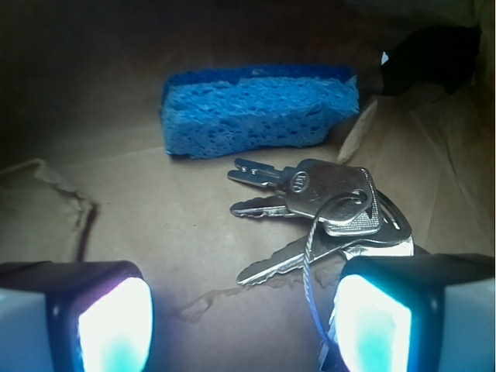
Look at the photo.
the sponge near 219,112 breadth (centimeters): 3.0
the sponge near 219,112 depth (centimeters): 8.4
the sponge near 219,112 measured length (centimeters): 7.1
